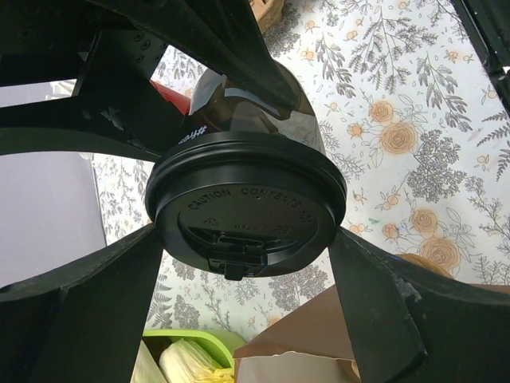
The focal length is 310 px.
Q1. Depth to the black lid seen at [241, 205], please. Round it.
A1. Approx. 12 centimeters.

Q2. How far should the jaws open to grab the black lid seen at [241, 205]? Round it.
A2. Approx. 8 centimeters.

